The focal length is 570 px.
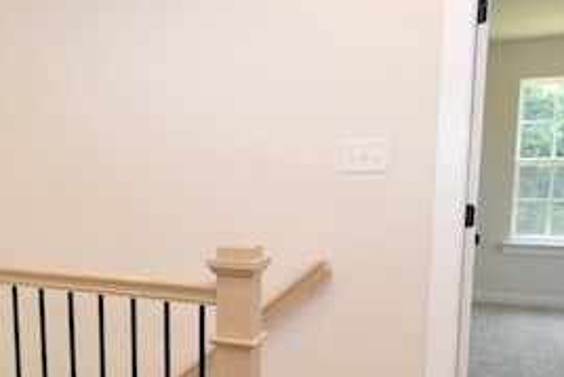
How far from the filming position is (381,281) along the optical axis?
2209 mm

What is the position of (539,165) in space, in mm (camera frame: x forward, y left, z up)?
(5792, -2243, 184)

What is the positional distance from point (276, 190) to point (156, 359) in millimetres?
993

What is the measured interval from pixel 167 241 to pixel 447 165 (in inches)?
45.6

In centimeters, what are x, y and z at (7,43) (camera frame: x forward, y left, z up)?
(271, 139, 74)

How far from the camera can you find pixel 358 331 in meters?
2.24

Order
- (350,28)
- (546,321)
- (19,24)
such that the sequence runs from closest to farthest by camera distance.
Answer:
(350,28), (19,24), (546,321)

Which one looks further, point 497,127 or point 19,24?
point 497,127

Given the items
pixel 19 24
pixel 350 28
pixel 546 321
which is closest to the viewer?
pixel 350 28

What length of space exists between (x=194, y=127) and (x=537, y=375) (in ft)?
8.52

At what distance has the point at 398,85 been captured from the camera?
2.19 meters

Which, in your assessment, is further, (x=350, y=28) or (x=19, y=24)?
(x=19, y=24)

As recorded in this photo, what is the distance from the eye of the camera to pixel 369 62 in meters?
2.21

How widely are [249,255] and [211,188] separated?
3.72 ft

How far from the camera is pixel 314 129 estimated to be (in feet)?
7.46

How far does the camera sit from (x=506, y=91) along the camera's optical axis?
579 centimetres

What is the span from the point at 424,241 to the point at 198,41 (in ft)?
3.92

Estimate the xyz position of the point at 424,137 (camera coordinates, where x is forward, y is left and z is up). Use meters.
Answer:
(2.17, -0.47, 0.17)

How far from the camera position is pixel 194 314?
2474mm

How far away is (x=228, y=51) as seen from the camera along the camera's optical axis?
2.37 meters

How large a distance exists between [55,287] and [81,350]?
1.41 metres

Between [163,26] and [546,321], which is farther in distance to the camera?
[546,321]

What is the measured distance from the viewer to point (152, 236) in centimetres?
250
